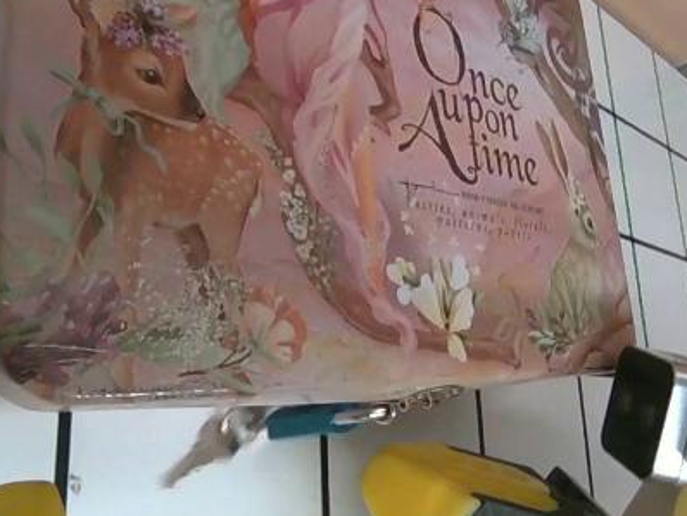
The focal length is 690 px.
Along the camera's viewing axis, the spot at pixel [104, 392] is 4.9 in out.
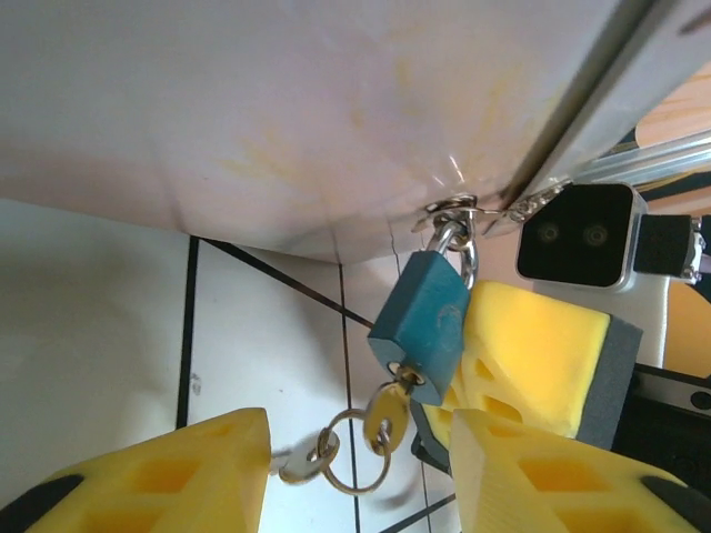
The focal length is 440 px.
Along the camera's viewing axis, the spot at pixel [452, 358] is 3.8 in out.
